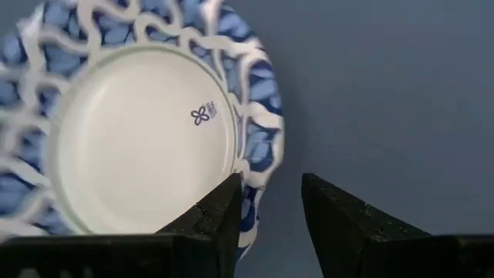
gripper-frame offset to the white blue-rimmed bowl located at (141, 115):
7.9 centimeters to the left, then 1.7 centimeters up, then 5.8 centimeters forward
